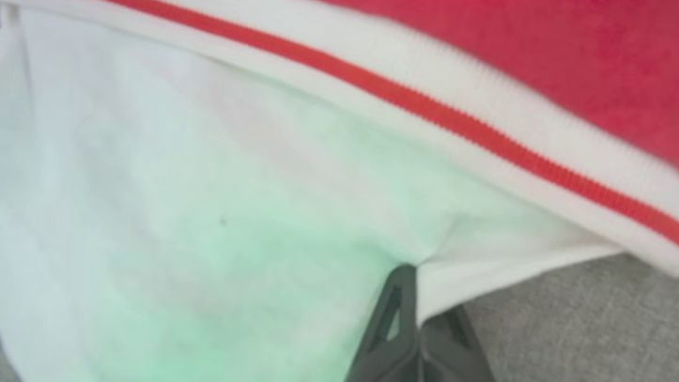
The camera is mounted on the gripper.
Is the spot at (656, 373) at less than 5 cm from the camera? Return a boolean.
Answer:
False
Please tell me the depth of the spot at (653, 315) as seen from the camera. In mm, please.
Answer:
77
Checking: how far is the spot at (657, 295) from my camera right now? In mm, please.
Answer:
77
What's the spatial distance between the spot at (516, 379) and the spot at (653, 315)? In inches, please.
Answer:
1.1
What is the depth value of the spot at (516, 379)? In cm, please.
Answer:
8.4
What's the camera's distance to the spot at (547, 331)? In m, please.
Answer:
0.083
